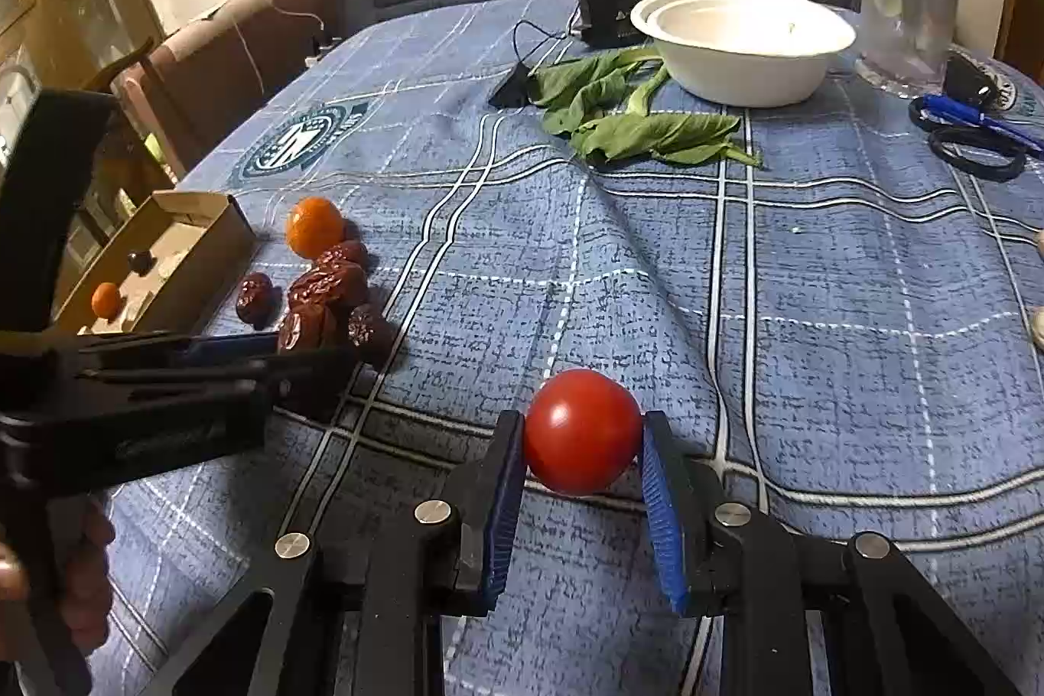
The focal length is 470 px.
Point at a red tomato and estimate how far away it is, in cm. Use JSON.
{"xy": [582, 421], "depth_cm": 10.8}
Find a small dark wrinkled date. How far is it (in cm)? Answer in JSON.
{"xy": [310, 325], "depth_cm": 17.5}
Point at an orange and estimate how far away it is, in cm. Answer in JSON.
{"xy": [314, 221], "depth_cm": 21.8}
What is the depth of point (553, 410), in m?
0.11
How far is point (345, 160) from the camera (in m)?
0.30
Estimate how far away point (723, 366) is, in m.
0.16
